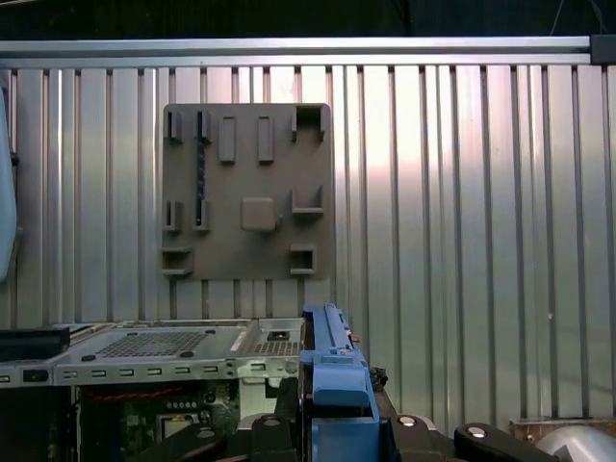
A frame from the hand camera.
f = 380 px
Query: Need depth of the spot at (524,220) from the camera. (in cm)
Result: About 47.8 cm.
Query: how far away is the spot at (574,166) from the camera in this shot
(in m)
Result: About 0.481 m.
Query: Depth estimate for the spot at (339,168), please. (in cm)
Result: About 47.6 cm.
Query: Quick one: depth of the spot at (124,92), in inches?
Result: About 18.7 in.
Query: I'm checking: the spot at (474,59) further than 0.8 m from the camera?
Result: No.
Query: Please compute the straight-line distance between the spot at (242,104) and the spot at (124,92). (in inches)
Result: About 5.9 in.
